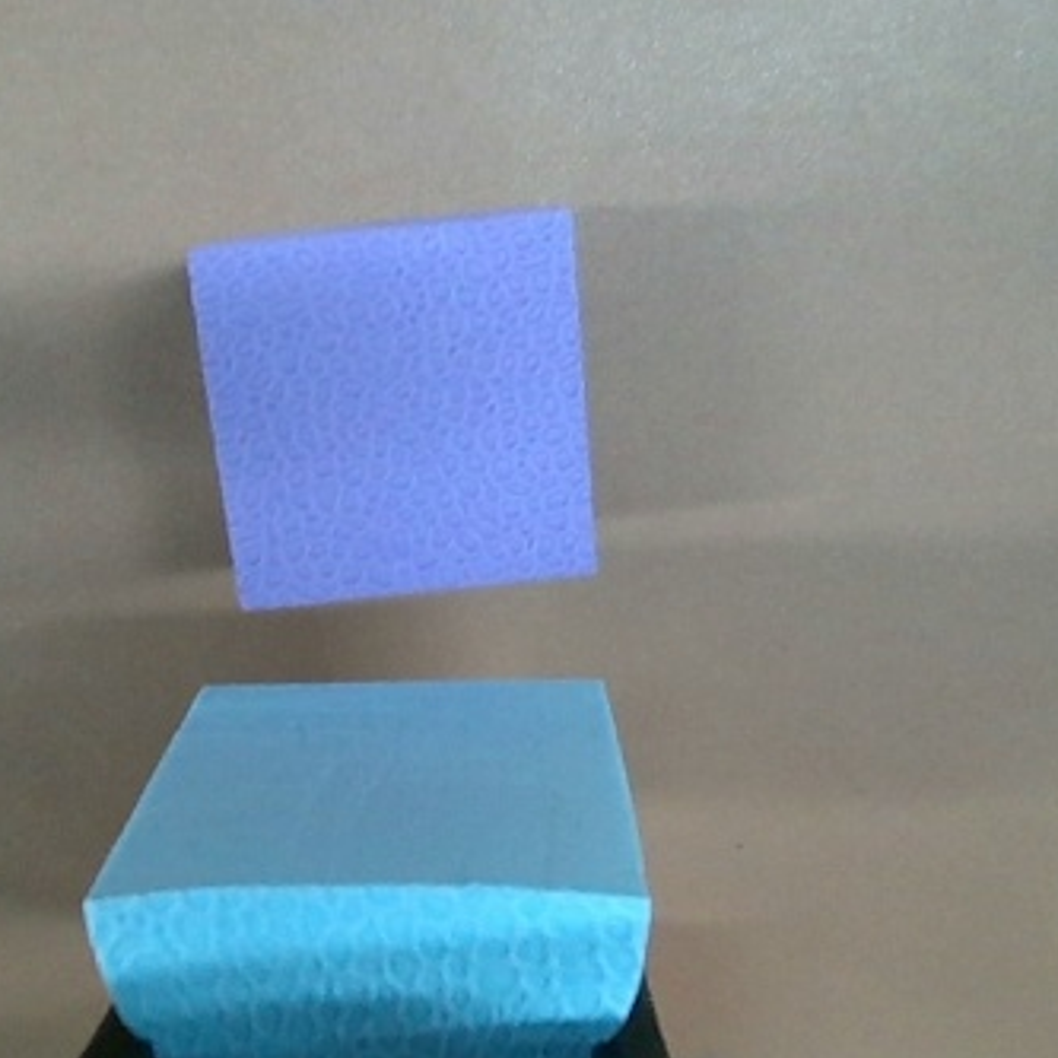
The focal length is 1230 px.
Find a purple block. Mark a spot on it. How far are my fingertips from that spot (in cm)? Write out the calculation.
Where the fingertips would meet: at (390, 1008), depth ≈ 16.4 cm
Purple block: at (395, 408), depth ≈ 18.8 cm
Ahead = object depth − fingertip depth = 18.8 − 16.4 = 2.4 cm
Right of the fingertips ≈ -0.1 cm
Down from the fingertips ≈ -8.3 cm
Distance = √(ahead² + right² + down²) = √(2.4² + (-0.1)² + (-8.3)²) = 8.6 cm
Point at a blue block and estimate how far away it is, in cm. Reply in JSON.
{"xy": [376, 986], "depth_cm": 12.4}
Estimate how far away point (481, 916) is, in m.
0.122
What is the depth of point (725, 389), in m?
0.250
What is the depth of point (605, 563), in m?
0.261
